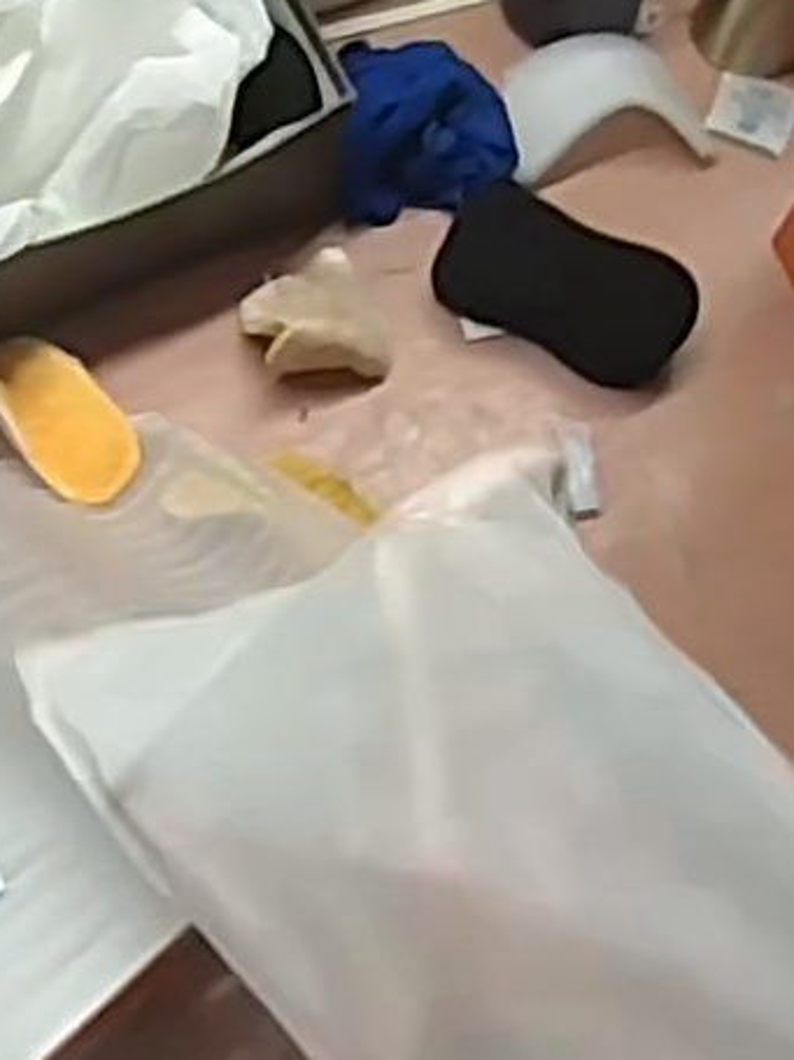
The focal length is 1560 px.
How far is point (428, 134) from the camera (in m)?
0.786
